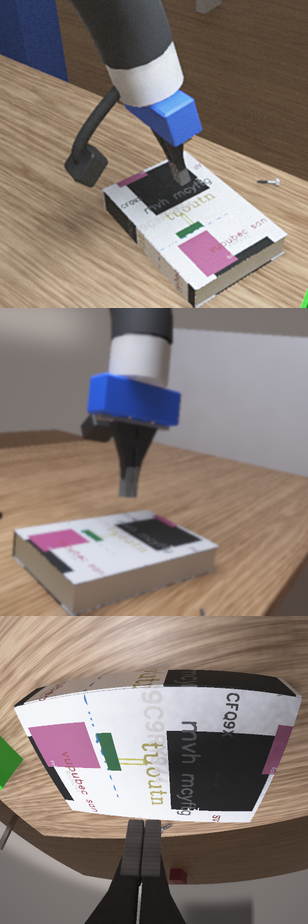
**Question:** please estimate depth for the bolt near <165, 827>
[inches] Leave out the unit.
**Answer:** 10.5

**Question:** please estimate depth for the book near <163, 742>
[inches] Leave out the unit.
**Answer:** 5.1

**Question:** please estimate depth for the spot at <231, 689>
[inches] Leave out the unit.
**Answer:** 3.7

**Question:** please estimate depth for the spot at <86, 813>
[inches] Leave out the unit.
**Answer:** 11.4

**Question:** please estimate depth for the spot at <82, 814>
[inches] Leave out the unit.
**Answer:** 11.6

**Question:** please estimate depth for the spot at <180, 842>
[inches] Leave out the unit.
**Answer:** 87.6

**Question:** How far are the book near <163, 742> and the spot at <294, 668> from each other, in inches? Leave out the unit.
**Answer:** 4.5

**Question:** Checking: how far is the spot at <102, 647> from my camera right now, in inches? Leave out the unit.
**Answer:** 4.6

